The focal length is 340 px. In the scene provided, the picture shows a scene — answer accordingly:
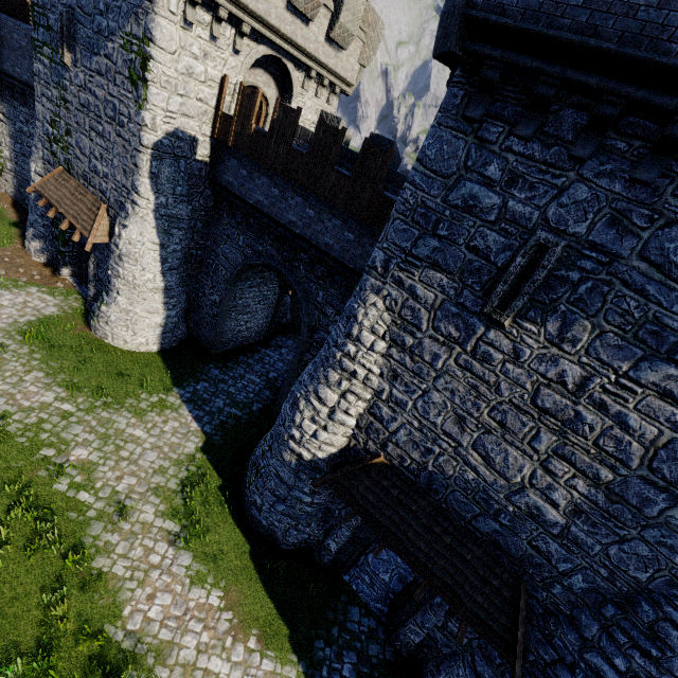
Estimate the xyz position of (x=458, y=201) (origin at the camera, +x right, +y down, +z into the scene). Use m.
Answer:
(2.46, -2.83, 6.98)

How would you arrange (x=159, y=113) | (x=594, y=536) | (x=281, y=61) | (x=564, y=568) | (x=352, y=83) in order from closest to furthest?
(x=594, y=536)
(x=564, y=568)
(x=159, y=113)
(x=281, y=61)
(x=352, y=83)

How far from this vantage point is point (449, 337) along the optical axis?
7.70m

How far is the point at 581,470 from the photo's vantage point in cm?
682

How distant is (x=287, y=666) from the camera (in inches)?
358

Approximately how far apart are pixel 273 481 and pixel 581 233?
10536 millimetres

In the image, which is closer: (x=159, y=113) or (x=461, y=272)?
(x=461, y=272)

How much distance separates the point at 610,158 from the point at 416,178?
333 cm

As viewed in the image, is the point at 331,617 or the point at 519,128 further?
the point at 331,617

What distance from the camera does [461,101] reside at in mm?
6562

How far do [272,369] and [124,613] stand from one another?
1204 cm

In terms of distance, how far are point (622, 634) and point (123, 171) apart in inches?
794

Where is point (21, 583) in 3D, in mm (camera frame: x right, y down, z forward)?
(-7963, 6128, 8508)

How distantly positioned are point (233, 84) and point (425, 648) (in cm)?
2082

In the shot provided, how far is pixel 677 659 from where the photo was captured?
6.26 metres

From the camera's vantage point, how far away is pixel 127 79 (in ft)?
39.7

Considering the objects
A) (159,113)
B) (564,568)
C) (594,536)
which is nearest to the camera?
(594,536)

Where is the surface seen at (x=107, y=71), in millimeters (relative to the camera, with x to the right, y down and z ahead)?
(-8626, -9968, 12633)

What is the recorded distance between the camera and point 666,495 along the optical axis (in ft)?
20.1

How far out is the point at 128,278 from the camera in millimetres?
14758

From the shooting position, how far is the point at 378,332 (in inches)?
337

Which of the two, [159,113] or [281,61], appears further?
[281,61]

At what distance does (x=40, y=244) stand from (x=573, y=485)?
25.9m
